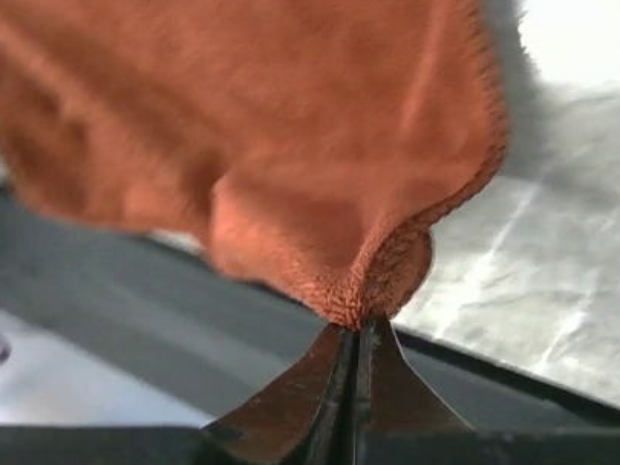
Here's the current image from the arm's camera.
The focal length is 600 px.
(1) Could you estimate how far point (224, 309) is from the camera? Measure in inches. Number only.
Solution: 12.6
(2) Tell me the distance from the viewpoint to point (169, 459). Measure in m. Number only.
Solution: 0.034
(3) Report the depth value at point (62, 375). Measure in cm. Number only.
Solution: 51.8
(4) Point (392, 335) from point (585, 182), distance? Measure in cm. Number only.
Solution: 8.8
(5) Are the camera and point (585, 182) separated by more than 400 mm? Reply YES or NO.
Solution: NO
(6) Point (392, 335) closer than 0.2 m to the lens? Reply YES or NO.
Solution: YES
